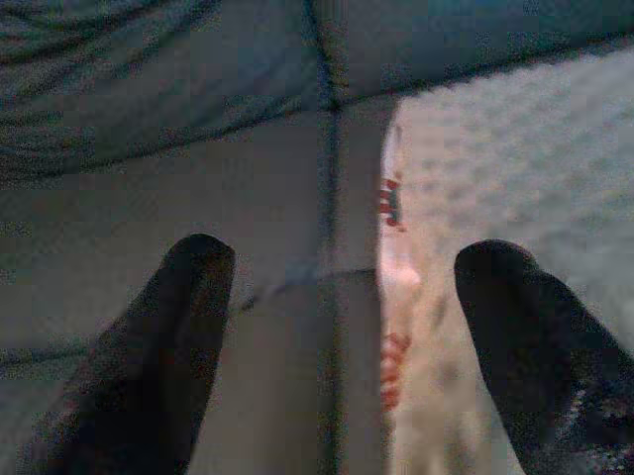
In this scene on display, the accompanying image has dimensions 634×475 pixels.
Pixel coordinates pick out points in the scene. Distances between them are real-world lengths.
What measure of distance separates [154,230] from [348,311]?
19.7cm

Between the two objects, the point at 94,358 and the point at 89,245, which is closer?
the point at 94,358

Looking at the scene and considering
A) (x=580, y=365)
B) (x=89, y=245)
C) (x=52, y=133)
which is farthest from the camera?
(x=52, y=133)

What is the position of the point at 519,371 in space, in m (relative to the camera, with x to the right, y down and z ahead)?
(0.037, 0.025, 0.074)

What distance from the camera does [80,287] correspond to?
0.991 feet

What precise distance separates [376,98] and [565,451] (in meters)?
0.430

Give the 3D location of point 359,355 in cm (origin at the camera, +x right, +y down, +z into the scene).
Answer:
(1.9, 5.9, 19.9)

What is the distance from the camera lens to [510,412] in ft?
0.258

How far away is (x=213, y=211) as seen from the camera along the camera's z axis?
33.7 centimetres

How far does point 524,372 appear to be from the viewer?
0.072m

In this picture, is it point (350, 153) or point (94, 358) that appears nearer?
point (94, 358)

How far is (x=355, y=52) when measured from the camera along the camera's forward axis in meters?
0.446

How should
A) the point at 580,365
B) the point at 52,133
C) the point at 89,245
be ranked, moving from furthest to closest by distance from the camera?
1. the point at 52,133
2. the point at 89,245
3. the point at 580,365

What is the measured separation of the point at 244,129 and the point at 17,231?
24.6 centimetres

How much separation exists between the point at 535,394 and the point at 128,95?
0.483 m

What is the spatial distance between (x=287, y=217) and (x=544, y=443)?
0.832 ft

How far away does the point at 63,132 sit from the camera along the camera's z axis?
1.505ft

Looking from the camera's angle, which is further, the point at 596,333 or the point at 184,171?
the point at 184,171

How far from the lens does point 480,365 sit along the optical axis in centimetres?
9.5

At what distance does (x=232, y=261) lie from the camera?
10.6 centimetres

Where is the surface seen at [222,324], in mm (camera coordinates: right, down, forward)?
(-23, 20, 94)

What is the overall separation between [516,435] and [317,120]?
15.34 inches

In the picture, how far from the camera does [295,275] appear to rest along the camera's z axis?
25.9 cm
